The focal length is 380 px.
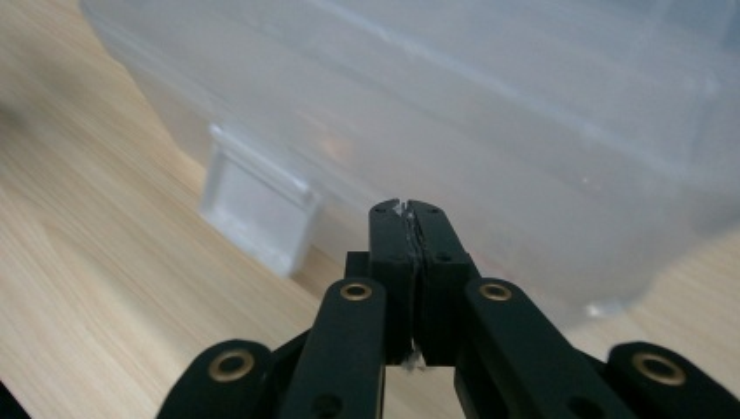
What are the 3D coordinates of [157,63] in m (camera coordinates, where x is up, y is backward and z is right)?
(0.135, -0.351, -0.197)

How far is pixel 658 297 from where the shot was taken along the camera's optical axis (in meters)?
0.253

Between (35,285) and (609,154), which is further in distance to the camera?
(609,154)

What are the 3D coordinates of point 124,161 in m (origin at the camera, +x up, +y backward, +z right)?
(0.037, -0.292, -0.189)

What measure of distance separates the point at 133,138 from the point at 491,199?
0.941 feet

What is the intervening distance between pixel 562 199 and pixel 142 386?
0.304 meters

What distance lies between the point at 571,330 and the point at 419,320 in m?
0.201

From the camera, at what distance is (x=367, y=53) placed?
1.209 ft

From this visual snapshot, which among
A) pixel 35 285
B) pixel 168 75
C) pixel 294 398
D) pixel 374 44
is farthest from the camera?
pixel 374 44

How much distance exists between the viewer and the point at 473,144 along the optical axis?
1.029 feet

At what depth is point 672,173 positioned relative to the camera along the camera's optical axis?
0.298 meters

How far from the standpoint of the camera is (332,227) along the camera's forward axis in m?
0.255

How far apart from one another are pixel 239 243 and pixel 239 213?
0.62 inches

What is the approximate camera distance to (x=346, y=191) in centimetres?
28.4

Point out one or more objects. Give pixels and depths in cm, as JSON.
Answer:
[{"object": "latch", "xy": [257, 210], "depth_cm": 19.5}]

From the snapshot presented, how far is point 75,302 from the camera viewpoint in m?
0.234

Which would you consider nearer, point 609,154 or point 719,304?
point 719,304

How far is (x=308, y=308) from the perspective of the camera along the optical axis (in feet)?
0.782
